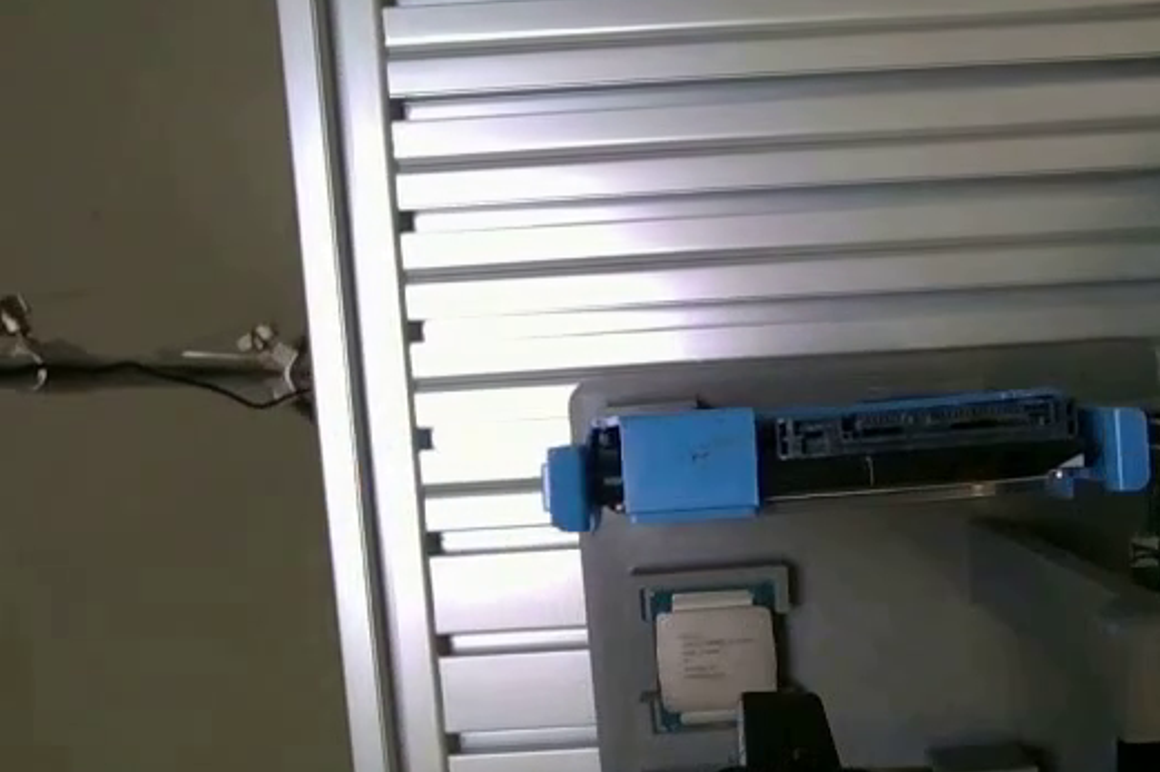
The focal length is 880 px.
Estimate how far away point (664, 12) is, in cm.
30.7
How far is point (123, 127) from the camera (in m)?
1.112
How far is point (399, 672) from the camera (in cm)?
33.6
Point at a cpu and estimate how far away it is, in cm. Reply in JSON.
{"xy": [718, 655], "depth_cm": 30.8}
